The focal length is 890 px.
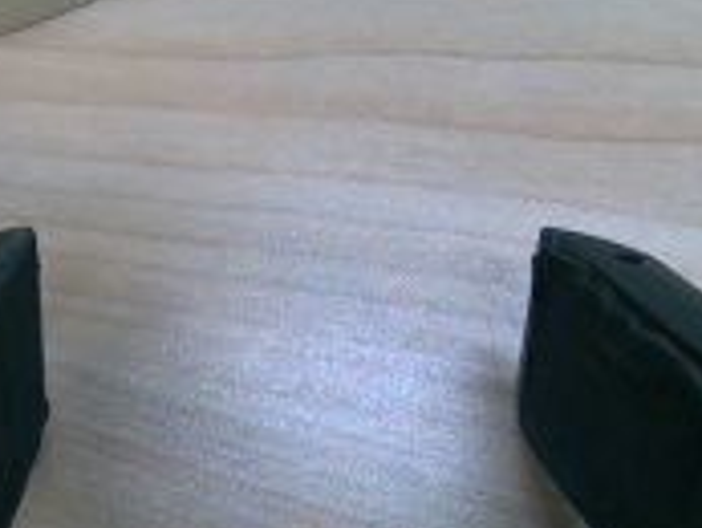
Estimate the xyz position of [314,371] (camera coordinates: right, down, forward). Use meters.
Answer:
(-0.005, 0.013, 0.111)

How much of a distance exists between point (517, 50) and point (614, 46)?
15 mm

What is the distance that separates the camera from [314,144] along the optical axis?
129 millimetres

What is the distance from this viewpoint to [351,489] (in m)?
0.10

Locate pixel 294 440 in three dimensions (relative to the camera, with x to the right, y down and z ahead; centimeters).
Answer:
(-0.7, 2.1, 10.6)

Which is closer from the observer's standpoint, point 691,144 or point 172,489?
point 172,489

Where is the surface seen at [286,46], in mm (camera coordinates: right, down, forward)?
(-10, -34, 138)

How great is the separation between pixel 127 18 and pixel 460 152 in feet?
0.19

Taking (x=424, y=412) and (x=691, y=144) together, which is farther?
(x=691, y=144)

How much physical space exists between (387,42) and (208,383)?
62 millimetres

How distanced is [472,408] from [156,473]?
39mm

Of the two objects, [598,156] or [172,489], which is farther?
[598,156]

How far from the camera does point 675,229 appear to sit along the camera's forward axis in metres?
0.13

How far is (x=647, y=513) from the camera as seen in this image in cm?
7.8

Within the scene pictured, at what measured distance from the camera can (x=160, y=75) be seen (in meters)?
0.13

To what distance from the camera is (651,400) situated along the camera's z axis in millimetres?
77

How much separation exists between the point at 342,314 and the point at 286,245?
0.01 meters

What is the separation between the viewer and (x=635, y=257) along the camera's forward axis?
0.296 feet

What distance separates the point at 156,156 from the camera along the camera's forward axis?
0.13 meters

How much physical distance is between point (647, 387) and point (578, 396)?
0.034 ft

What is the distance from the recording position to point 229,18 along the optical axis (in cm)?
14.0
